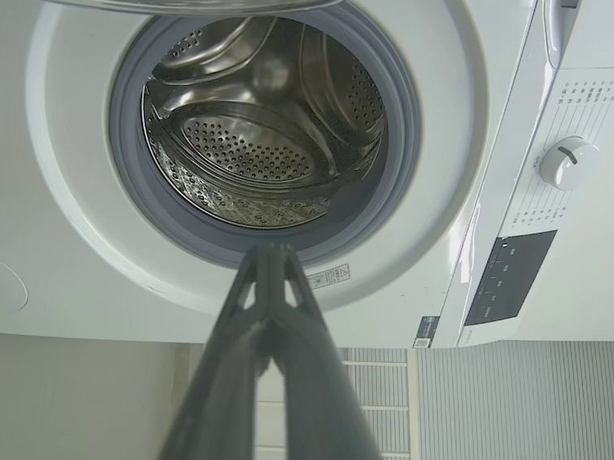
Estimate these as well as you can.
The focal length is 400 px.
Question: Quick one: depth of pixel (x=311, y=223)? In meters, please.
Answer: It's 0.551 m away.

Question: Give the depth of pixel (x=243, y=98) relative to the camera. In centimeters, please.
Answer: 79.8 cm.

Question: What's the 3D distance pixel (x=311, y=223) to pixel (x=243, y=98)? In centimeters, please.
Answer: Somewhere around 37.8 cm.

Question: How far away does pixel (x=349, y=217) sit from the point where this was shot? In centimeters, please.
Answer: 51.5 cm.

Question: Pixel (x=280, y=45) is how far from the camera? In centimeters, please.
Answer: Looks like 74.1 cm.

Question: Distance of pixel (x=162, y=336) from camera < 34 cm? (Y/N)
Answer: N

